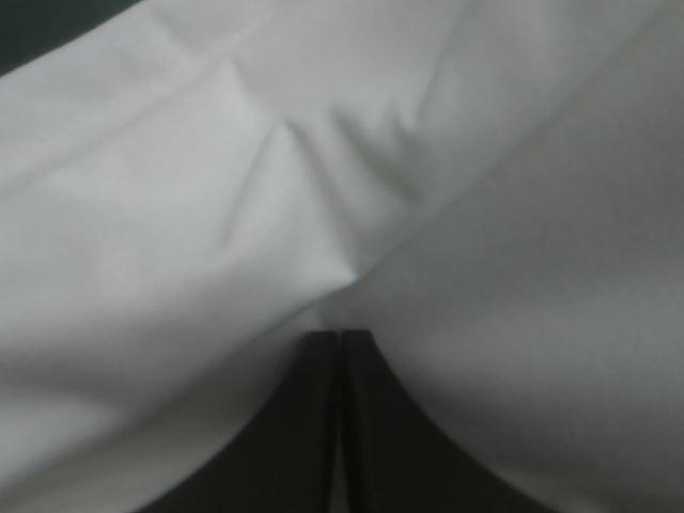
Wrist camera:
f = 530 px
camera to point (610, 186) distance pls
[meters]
0.131

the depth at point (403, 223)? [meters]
0.124

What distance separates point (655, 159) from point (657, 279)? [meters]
0.030

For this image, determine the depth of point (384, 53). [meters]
0.124

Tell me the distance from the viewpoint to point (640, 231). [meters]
0.131

